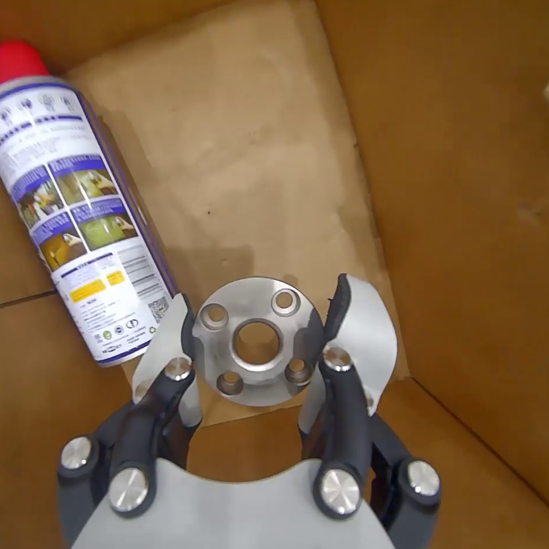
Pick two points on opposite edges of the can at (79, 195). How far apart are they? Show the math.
Real size ≈ 6.0 cm
Edges: (24, 223), (124, 173)
Apparent size = √((124 - 24)² + (223 - 173)²) = 112 px
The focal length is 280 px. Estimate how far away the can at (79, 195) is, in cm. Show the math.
Depth = focal length · real size / apparent size = 280 · 6.0 / 112 = 15.0 cm
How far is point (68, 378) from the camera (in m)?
0.168
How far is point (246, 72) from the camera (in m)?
0.176
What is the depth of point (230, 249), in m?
0.201
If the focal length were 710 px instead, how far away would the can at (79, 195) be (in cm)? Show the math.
Depth = focal length · real size / apparent size = 710 · 6.0 / 112 = 38.0 cm
